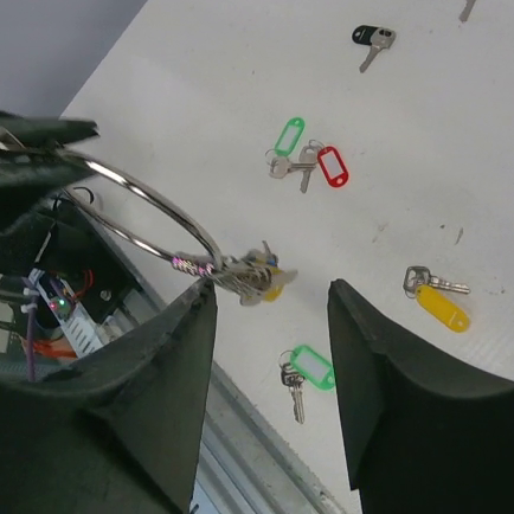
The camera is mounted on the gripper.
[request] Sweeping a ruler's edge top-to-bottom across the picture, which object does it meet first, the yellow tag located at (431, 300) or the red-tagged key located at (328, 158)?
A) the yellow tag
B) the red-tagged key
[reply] B
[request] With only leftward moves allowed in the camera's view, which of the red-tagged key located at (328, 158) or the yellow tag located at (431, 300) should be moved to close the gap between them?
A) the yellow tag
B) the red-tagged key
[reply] A
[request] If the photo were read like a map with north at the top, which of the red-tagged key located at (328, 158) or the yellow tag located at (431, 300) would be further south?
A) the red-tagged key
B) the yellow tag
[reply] B
